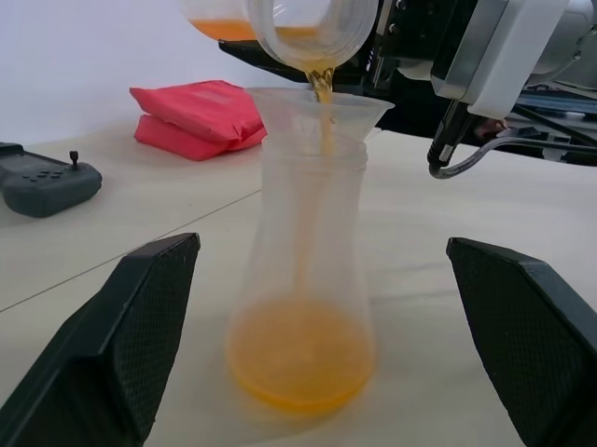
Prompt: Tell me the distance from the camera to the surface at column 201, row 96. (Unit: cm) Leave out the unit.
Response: 62.6

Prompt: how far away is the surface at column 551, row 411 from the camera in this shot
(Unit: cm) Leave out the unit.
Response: 6.2

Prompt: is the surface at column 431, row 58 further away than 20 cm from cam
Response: No

